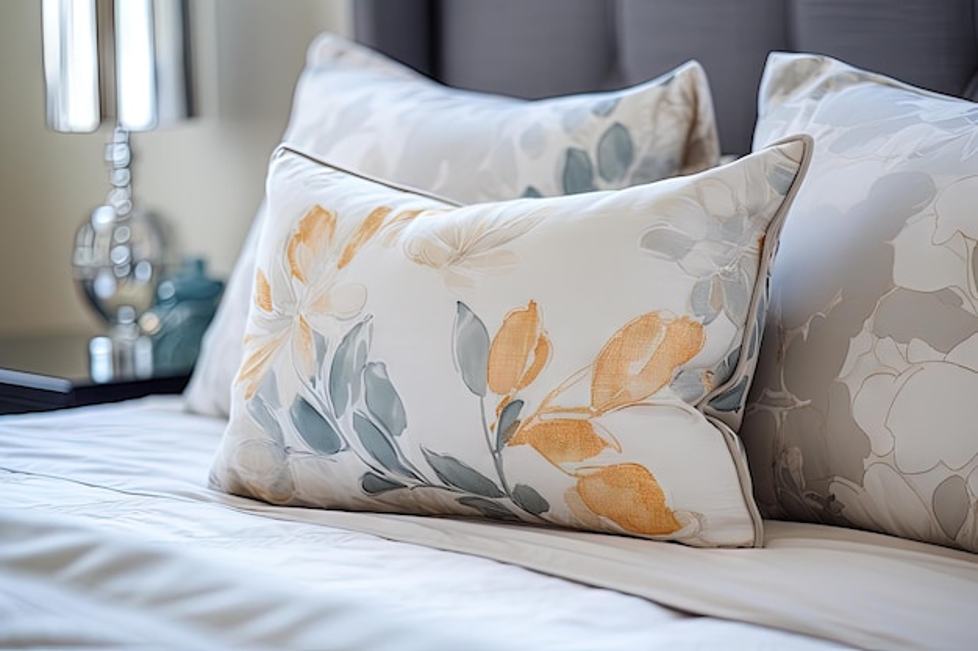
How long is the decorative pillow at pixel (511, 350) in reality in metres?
0.45
